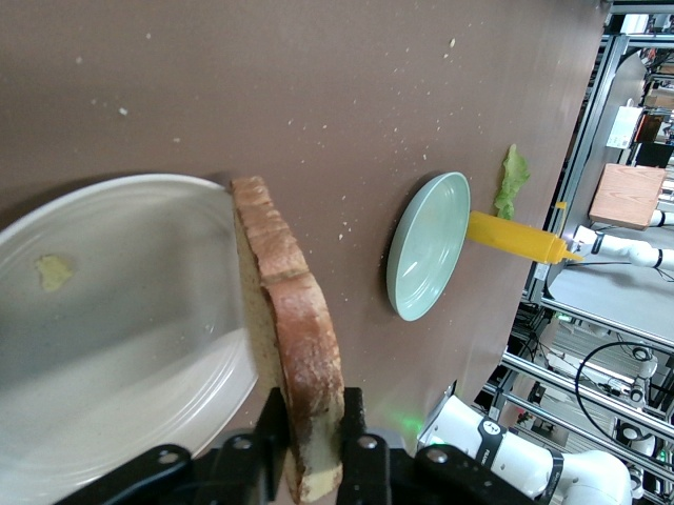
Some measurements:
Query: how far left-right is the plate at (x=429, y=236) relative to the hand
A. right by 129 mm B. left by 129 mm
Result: A
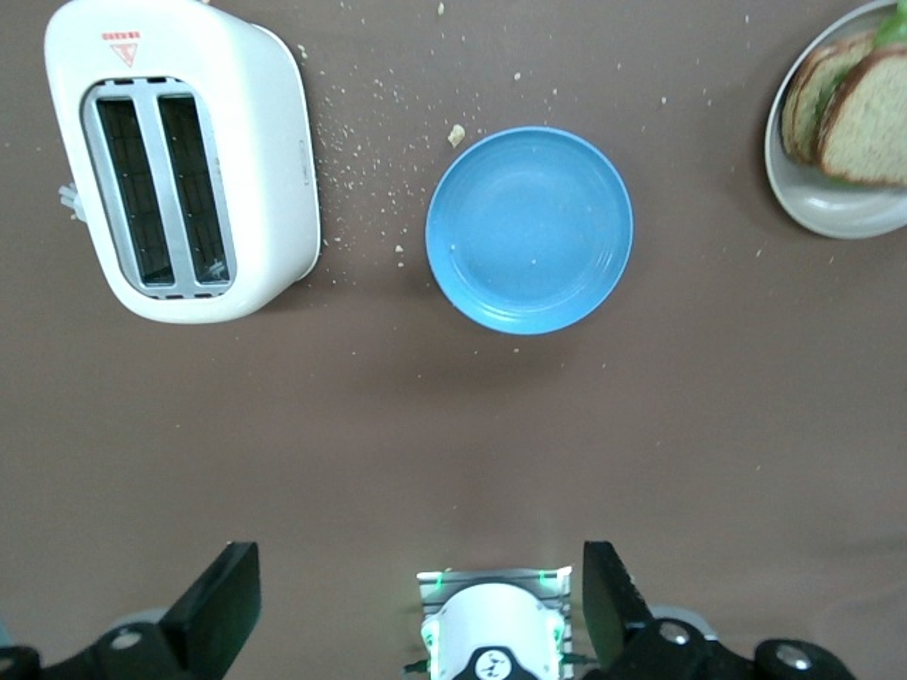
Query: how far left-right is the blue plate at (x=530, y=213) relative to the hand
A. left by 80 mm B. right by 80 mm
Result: B
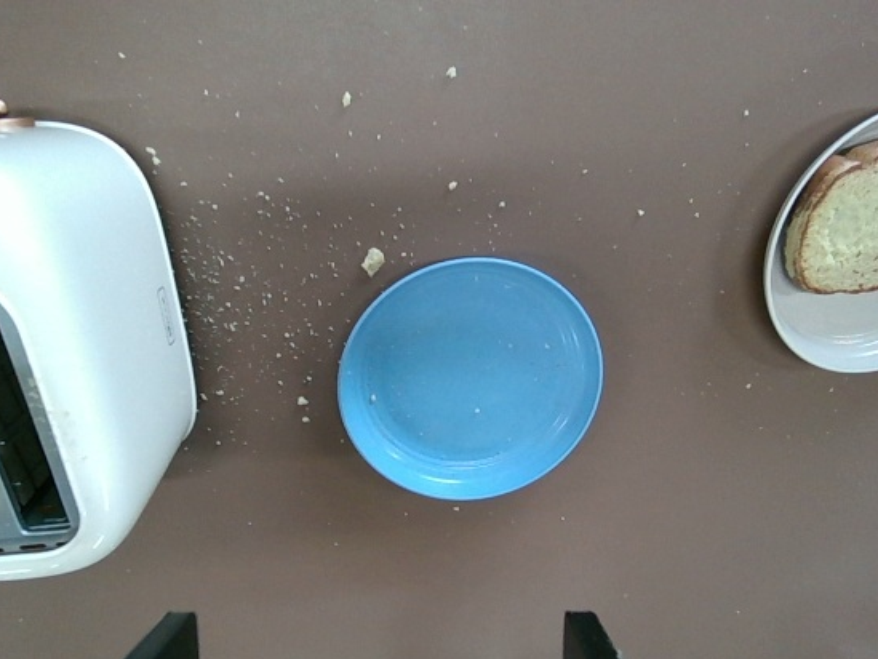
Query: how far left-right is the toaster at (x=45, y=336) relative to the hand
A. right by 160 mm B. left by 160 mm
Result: B
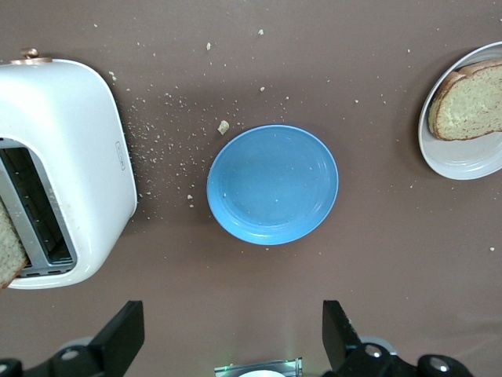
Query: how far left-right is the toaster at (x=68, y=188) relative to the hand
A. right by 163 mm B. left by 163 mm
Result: B
